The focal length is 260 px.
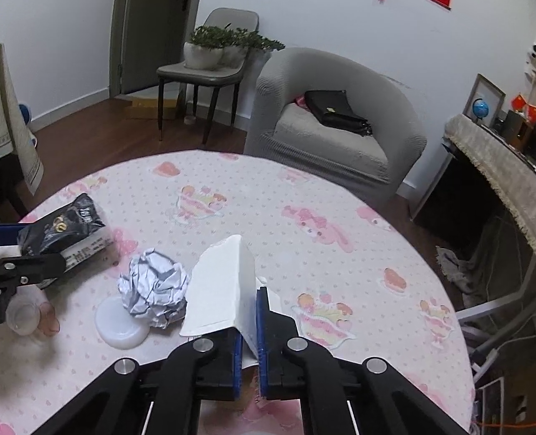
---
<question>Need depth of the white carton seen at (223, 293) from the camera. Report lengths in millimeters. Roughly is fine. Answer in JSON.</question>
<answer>{"result_mm": 99}</answer>
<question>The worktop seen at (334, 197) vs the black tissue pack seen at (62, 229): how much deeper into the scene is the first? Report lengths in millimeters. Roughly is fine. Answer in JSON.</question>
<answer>{"result_mm": 182}</answer>
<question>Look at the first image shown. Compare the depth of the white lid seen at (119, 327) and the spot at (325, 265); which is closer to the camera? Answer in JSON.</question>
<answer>{"result": "white lid seen at (119, 327)"}</answer>
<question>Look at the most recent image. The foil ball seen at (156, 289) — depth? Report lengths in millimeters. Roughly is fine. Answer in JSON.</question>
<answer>{"result_mm": 136}</answer>
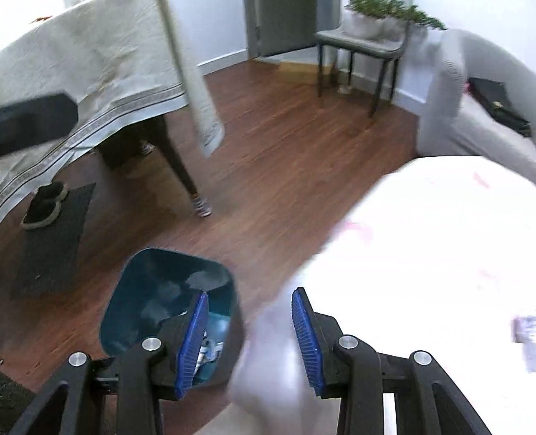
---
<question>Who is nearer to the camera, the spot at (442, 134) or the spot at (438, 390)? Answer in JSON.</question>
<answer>{"result": "spot at (438, 390)"}</answer>
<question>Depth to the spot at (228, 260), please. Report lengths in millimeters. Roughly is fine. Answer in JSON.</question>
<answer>{"result_mm": 746}</answer>
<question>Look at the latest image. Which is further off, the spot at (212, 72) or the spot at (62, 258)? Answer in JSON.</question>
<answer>{"result": "spot at (212, 72)"}</answer>
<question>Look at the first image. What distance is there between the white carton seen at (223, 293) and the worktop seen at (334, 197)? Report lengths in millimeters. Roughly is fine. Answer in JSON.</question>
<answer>{"result_mm": 254}</answer>
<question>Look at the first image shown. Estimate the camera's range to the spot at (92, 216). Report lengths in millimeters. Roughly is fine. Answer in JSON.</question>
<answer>{"result_mm": 161}</answer>
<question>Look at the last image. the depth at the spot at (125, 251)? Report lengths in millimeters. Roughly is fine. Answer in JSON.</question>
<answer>{"result_mm": 768}</answer>
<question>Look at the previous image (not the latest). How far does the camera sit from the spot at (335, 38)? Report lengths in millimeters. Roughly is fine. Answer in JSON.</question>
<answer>{"result_mm": 1153}</answer>
